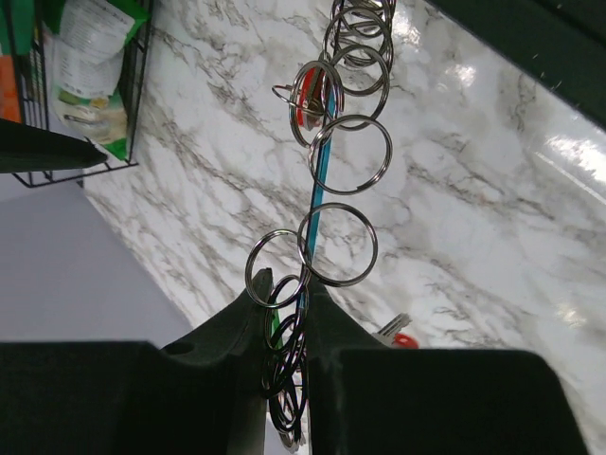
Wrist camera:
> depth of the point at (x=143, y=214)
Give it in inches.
Somewhere near 28.6 in.
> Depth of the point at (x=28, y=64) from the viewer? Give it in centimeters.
That's 49.0 cm.
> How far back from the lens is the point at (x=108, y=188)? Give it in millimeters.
Roughly 785 mm from the viewpoint.
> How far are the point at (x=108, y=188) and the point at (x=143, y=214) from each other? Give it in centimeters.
Best guess: 13.0 cm.
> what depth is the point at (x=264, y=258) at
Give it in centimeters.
About 54.0 cm from the camera.
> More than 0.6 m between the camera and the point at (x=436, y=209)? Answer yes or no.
no
